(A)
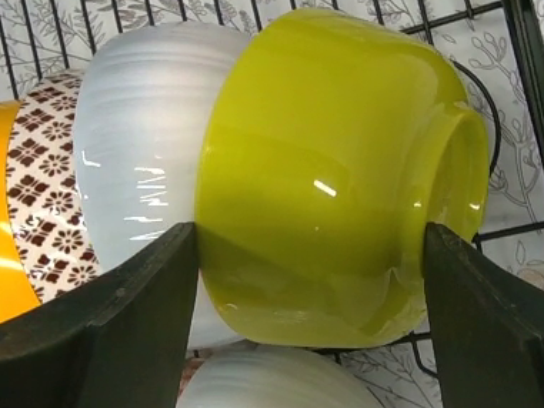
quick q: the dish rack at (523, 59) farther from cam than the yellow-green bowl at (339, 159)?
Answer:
Yes.
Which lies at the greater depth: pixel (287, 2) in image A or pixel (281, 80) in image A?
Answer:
Pixel (287, 2) in image A lies farther out.
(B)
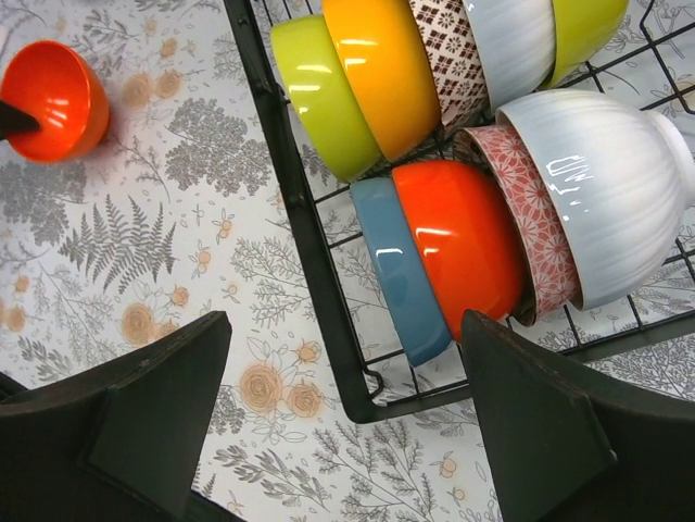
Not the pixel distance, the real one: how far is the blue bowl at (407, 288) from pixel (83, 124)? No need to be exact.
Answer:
My estimate is 357 mm.
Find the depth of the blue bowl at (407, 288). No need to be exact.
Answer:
That's 206 mm.
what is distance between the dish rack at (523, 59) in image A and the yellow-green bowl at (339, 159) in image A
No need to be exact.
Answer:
I'd say 83 mm.
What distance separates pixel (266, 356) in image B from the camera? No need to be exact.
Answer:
About 359 mm.
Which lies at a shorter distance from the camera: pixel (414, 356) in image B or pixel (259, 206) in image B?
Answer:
Pixel (414, 356) in image B.
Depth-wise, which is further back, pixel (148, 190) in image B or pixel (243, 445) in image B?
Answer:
That would be pixel (148, 190) in image B.
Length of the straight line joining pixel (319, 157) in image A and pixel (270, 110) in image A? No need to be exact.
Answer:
Just about 18 mm.
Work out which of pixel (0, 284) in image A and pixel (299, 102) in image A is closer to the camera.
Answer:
It looks like pixel (299, 102) in image A is nearer.
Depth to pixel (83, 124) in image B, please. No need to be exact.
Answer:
Looks like 389 mm.
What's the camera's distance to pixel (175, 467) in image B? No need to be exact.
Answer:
The depth is 105 mm.
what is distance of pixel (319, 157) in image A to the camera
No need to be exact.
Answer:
Roughly 136 mm.
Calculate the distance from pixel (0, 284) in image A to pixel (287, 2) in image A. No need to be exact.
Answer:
Approximately 172 mm.
